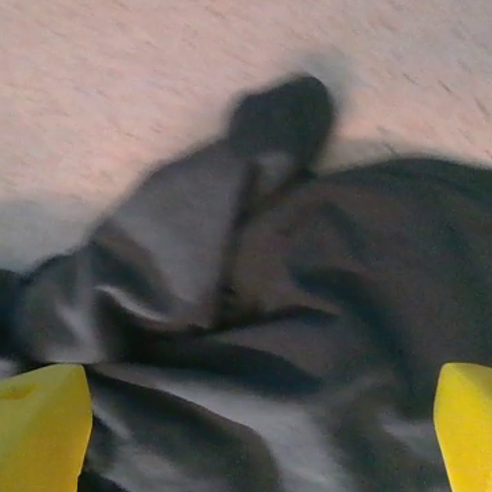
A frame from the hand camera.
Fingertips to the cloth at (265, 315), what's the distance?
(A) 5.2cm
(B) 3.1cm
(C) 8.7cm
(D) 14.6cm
(D)

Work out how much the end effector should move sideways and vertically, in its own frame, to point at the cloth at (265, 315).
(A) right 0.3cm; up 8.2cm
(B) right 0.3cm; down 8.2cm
(B)

